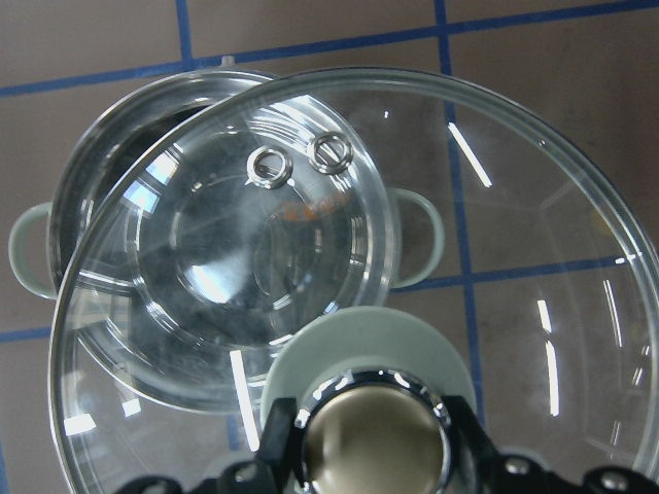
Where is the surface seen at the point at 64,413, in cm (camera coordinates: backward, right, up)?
(-20.9, -12.0, -7.5)

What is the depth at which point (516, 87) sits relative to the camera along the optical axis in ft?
1.446

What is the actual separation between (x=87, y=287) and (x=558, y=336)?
1.288 ft

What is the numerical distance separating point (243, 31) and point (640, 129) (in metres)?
0.381

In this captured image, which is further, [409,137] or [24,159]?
[24,159]

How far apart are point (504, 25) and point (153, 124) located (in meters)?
0.326

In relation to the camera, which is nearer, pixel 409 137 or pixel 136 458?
pixel 136 458

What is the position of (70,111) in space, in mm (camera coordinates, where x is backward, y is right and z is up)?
(-450, -252, 126)

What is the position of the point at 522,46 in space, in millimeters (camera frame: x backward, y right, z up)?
(-440, 173, 183)

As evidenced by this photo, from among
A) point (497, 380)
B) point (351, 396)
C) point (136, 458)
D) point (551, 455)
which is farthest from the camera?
point (497, 380)

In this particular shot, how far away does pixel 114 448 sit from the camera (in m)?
0.221

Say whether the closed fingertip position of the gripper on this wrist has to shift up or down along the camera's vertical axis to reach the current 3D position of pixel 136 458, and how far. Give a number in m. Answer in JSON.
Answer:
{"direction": "down", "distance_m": 0.042}

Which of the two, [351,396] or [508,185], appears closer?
[351,396]

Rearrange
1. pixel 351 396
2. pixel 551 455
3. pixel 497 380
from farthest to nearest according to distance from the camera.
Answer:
pixel 497 380, pixel 551 455, pixel 351 396

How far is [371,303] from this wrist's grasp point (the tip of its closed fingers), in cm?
15.3

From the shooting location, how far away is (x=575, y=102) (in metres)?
0.440

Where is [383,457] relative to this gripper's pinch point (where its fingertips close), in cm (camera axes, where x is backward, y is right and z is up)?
(3.0, 0.2, 0.2)

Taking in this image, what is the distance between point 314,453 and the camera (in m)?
0.132

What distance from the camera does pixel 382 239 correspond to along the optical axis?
0.995 feet

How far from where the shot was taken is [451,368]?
15.8 centimetres

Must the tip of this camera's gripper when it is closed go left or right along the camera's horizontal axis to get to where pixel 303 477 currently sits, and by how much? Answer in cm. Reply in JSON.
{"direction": "left", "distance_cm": 2.0}

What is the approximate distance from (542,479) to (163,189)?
0.620 ft

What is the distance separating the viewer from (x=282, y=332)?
0.304 m

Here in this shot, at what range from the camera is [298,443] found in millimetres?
134

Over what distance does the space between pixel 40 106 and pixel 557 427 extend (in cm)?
56.6

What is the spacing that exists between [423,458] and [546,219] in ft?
1.155

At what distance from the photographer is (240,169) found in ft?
0.793
